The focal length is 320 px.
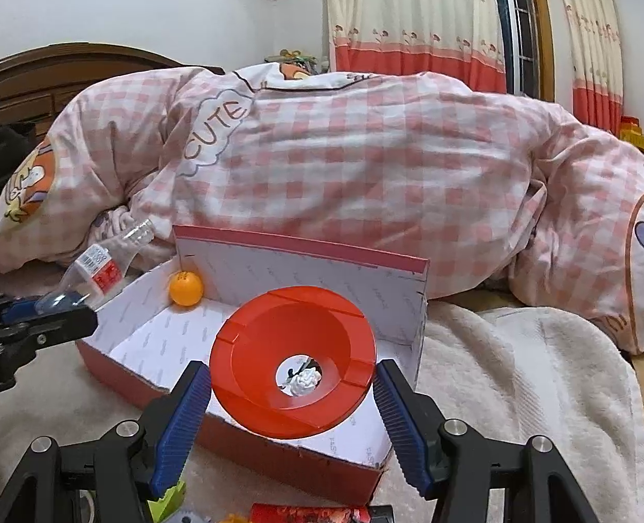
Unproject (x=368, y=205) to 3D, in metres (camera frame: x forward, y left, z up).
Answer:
(0.283, -0.042, 0.051)

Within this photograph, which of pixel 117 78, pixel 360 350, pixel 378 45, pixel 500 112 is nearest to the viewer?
pixel 360 350

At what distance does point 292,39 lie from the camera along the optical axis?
2155 millimetres

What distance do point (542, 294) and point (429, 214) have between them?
202 millimetres

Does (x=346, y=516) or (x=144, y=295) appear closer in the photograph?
(x=346, y=516)

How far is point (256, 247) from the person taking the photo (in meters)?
0.30

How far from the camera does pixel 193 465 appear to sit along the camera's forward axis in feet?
0.55

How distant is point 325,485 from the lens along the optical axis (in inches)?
5.71

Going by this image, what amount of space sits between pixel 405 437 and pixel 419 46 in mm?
2620

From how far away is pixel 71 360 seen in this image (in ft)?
0.80

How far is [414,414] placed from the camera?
7.9cm

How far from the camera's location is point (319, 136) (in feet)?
0.96

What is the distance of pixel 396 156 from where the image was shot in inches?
10.80

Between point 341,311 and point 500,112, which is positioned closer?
point 341,311

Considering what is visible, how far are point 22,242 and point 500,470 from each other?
1.777 ft

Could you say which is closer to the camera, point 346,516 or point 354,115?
point 346,516

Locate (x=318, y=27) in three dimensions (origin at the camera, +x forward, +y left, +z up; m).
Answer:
(2.063, -0.018, 1.912)

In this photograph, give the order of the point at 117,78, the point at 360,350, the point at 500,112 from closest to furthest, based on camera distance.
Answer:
the point at 360,350 → the point at 500,112 → the point at 117,78

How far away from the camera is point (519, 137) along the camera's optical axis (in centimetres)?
26.7

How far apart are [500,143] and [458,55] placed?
2.37 m

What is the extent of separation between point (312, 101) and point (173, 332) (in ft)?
0.94

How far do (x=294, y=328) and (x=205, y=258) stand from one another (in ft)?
0.76

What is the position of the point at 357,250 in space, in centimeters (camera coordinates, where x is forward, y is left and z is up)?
(26.2, -3.0, 0.9)
